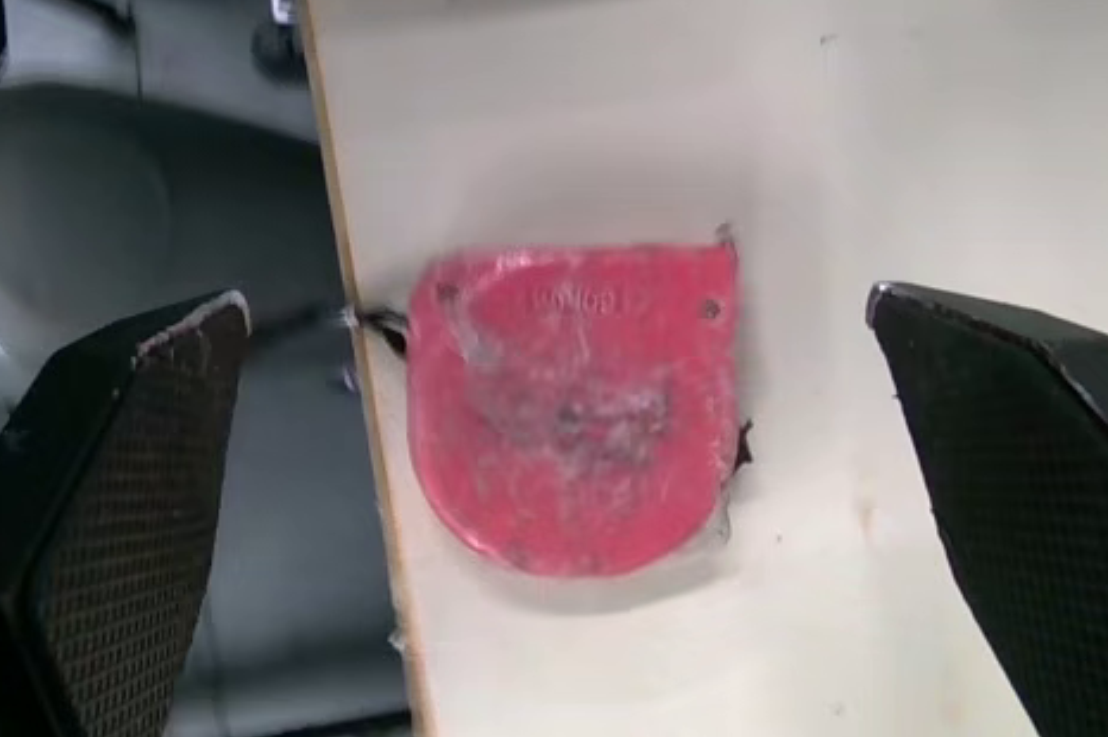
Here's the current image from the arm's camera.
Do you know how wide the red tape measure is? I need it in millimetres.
56 mm
